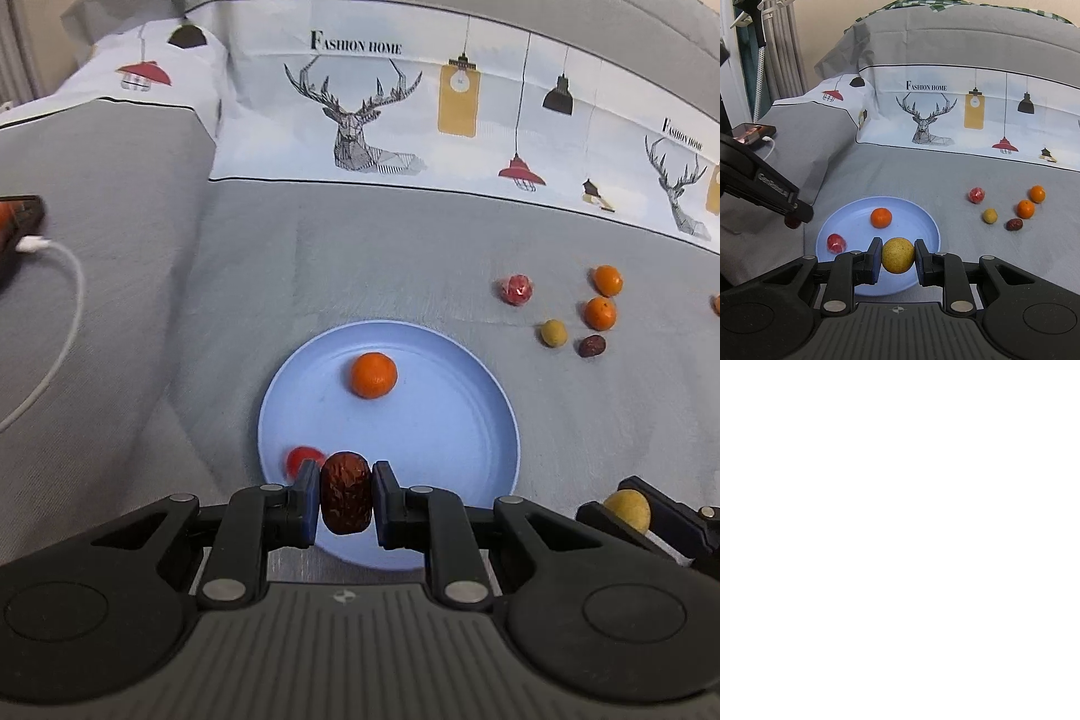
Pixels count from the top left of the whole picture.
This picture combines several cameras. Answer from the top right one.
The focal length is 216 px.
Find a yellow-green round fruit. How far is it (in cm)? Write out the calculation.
Pixel: (898, 255)
Endpoints: (898, 237), (898, 274)
Size in the image = 274 − 237 = 37 px
Real size ≈ 2.2 cm
Depth = focal length × real size ÷ size in the image = 216 × 2.2 ÷ 37 = 12.8 cm
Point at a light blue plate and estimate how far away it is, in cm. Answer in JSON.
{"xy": [849, 228], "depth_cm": 37.7}
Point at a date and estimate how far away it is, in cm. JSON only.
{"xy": [1014, 224], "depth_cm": 34.5}
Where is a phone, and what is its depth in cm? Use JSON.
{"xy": [752, 132], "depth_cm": 35.5}
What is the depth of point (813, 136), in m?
0.431
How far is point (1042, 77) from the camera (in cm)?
48.2
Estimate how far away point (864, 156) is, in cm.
57.3
